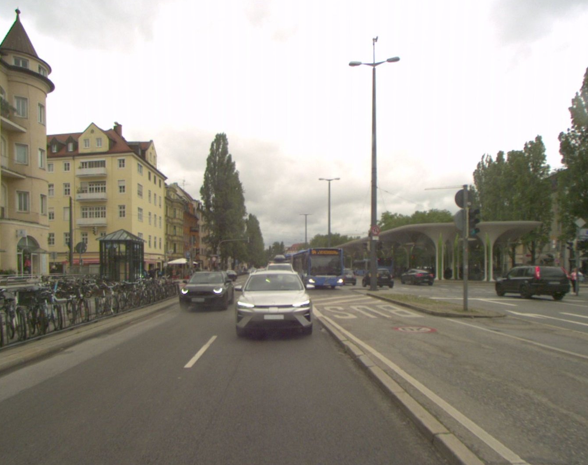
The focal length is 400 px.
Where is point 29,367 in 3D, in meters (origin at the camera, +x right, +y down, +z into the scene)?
(-4.72, 2.39, 6.68)

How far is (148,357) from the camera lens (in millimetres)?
7515

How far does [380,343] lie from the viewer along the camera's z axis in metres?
7.84

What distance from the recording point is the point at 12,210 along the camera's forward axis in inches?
1220

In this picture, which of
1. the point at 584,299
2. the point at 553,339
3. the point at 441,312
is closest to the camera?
the point at 553,339

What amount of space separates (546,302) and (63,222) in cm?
5929

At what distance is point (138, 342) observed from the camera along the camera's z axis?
30.2ft

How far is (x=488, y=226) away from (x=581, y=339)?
1674 inches

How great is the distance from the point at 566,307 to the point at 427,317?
749 cm

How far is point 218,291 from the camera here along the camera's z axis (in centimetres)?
1463

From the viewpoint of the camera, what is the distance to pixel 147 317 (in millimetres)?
13338

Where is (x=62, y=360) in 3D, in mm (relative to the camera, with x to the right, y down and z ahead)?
(-4490, 2467, 7300)

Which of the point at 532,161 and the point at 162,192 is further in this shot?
the point at 532,161

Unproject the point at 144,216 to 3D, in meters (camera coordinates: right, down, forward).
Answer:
(-22.67, -2.15, 59.47)

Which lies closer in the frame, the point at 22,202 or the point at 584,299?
the point at 584,299

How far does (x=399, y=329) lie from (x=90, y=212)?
56516mm

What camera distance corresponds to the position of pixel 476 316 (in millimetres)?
11226

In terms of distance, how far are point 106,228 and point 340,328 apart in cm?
5342

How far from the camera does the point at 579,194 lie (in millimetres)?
55103

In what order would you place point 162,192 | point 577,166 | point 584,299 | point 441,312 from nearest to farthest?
point 441,312 → point 584,299 → point 577,166 → point 162,192

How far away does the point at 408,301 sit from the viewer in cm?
1571

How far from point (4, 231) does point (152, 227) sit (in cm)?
3474

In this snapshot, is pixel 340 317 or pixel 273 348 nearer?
pixel 273 348
